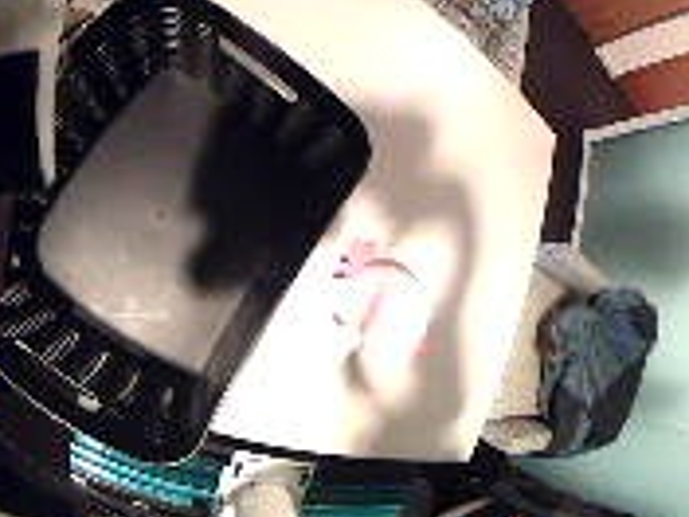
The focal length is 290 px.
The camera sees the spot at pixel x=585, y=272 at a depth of 98.9 centimetres.
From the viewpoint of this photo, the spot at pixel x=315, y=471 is 42.2 centimetres away.
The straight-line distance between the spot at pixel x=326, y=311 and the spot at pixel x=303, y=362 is 7.5 centimetres.
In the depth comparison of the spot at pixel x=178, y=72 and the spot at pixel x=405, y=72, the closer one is the spot at pixel x=178, y=72.
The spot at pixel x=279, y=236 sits 36.2 centimetres from the camera.
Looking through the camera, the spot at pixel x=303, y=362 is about 37.7 centimetres away.
